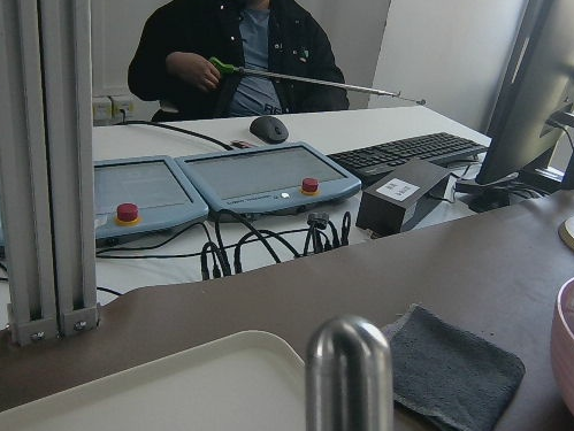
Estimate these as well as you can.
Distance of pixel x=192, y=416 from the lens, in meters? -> 0.413m
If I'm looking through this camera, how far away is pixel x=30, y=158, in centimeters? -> 37.9cm
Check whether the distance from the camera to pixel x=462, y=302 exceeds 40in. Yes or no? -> No
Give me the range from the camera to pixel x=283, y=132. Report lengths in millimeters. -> 1222mm
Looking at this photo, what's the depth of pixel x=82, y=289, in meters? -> 0.457m
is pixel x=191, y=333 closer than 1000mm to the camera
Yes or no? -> Yes
